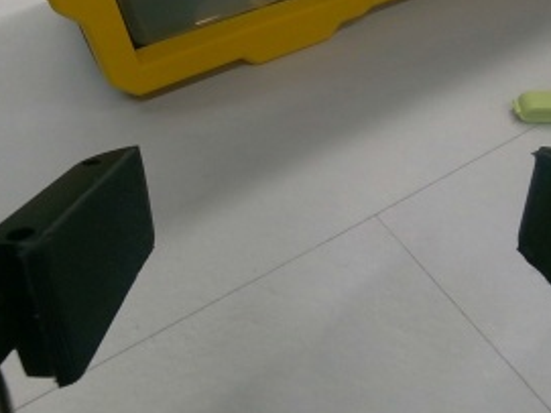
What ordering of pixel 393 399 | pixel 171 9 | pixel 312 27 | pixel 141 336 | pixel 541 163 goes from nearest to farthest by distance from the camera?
1. pixel 541 163
2. pixel 393 399
3. pixel 141 336
4. pixel 171 9
5. pixel 312 27

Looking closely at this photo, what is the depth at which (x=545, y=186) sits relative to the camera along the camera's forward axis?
0.087 metres

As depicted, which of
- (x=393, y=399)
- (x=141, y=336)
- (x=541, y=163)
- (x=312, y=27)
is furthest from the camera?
(x=312, y=27)

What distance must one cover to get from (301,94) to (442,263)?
117 mm

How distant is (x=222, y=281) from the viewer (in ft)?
0.566

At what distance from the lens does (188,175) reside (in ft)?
0.676

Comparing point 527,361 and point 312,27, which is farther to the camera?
point 312,27

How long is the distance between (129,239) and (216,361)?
79mm

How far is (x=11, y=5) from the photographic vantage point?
1.017 ft

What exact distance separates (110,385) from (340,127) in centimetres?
14.8

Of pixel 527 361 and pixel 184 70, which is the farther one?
pixel 184 70

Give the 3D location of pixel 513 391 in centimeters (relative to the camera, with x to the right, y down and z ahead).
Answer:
(7.9, 6.1, 14.0)

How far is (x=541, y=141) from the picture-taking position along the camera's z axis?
20.3 cm

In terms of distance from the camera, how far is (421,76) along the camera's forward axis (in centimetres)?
23.7

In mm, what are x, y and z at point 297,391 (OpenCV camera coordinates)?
(8, 62, 146)

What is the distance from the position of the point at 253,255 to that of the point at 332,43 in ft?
0.490

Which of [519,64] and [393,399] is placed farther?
[519,64]

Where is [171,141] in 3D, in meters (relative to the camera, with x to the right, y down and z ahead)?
(-0.050, -0.032, 0.220)

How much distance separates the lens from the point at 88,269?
0.256 feet

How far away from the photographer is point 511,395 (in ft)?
0.457

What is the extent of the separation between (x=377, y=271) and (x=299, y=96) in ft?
0.356

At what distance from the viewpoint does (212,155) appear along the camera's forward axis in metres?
0.213

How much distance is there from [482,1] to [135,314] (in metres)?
0.280
